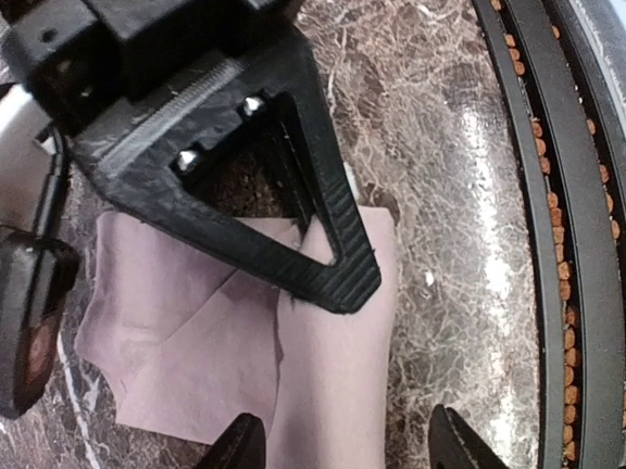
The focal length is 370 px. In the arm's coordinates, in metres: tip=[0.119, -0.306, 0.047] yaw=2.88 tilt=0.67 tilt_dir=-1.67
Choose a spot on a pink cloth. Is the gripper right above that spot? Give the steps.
Pink cloth: at (197, 344)
Spot straight below the gripper: (349, 423)
Error right in the image: about -0.064 m
Error up in the image: about 0.020 m
Image right, in the arm's axes = (cos(yaw), sin(yaw)) = (cos(2.88), sin(2.88)) = (-0.966, 0.259)
Image up, in the arm's axes = (-sin(yaw), cos(yaw)) = (-0.259, -0.966)
Move = error right * image right + error up * image up = -0.064 * (-0.966, 0.259) + 0.020 * (-0.259, -0.966) = (0.057, -0.036) m
Goal = tip + move = (0.119, -0.306) + (0.057, -0.036) = (0.176, -0.342) m
Distance to move = sqrt(0.057^2 + (-0.036)^2) = 0.067 m
Lined up (within 0.02 m)? 0.067 >= 0.02, so no
